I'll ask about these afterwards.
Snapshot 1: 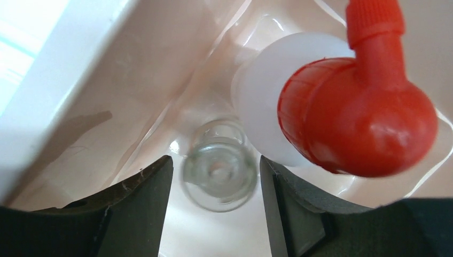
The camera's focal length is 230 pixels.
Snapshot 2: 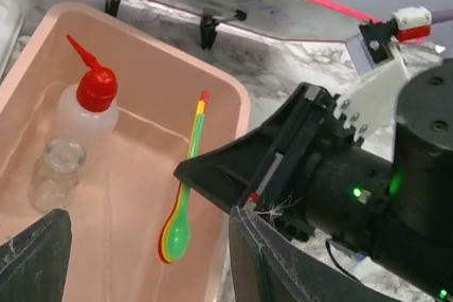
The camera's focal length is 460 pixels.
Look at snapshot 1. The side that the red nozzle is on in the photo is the right.
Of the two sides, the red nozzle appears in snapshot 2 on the left.
